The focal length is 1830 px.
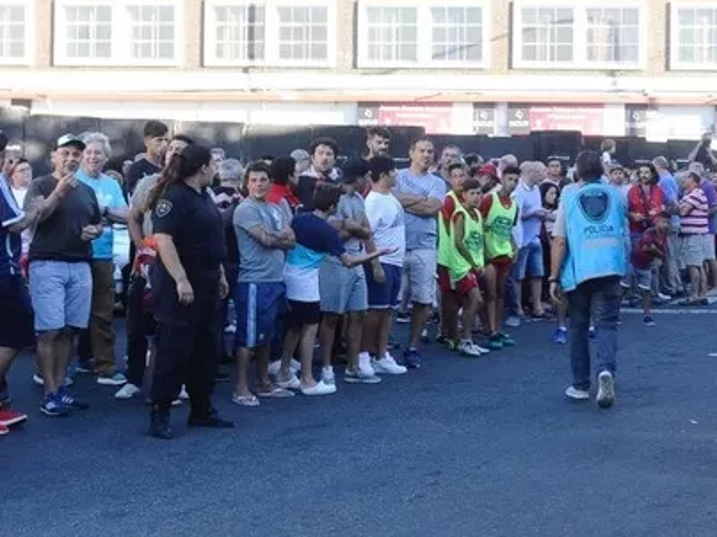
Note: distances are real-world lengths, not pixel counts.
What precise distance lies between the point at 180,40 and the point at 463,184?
39055 mm

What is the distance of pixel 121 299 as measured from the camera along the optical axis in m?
17.6

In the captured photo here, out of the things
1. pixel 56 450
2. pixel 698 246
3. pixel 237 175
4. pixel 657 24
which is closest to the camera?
pixel 56 450

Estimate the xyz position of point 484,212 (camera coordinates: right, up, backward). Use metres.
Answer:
(1.31, 0.58, -18.97)

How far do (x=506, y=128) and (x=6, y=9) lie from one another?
52.5 ft

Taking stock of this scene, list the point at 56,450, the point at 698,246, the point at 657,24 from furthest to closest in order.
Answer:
the point at 657,24 → the point at 698,246 → the point at 56,450

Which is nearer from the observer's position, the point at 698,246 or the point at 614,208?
the point at 614,208

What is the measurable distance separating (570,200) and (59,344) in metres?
3.86

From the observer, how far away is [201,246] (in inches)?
496

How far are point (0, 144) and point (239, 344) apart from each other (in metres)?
2.35

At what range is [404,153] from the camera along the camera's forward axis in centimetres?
3104

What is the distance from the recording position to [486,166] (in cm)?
2114

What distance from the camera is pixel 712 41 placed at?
173 ft

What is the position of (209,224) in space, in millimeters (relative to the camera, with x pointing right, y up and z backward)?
(-997, 300, -12615)

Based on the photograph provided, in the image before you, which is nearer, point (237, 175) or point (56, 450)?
point (56, 450)

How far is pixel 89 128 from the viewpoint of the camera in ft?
97.7

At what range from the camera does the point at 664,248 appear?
24024 millimetres

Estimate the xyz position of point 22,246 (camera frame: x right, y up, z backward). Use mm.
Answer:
(-2591, 185, -14733)

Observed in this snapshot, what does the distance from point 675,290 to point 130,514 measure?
16.2m

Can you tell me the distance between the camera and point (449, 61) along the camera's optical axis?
178 ft

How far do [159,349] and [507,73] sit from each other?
42.6 meters

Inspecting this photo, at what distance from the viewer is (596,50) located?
53.3m

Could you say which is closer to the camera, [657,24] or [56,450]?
[56,450]
